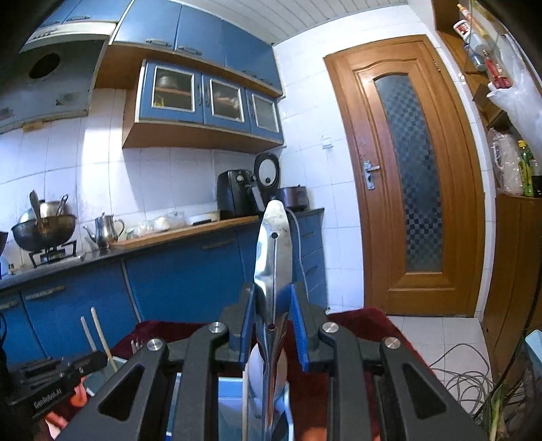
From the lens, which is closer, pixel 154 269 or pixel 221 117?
pixel 154 269

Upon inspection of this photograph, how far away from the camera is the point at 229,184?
1097 millimetres

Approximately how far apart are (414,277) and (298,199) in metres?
0.92

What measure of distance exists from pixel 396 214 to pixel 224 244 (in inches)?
39.38

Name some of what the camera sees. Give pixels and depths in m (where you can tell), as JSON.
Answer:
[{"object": "chopsticks", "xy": [100, 334]}, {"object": "box", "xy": [230, 389], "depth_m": 0.134}, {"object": "metal spoon", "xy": [274, 257], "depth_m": 0.122}]

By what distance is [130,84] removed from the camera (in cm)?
75.8

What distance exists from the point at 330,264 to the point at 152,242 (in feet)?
3.99

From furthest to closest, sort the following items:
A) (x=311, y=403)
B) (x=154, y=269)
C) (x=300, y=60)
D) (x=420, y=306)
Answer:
(x=300, y=60) > (x=420, y=306) > (x=154, y=269) > (x=311, y=403)

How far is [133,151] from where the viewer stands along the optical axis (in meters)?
0.91

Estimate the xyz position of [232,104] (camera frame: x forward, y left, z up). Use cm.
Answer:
(109.3, 24.1, 81.3)

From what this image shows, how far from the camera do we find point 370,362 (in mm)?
63

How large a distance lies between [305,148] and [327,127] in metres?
0.23

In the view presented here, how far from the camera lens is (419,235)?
102.8 centimetres

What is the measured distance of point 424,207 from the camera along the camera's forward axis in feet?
3.22

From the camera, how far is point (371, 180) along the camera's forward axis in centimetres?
114.5

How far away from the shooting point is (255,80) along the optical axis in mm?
1137

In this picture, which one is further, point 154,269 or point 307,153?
point 307,153

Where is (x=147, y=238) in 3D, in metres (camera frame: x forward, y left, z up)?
(0.543, 0.371, -0.009)
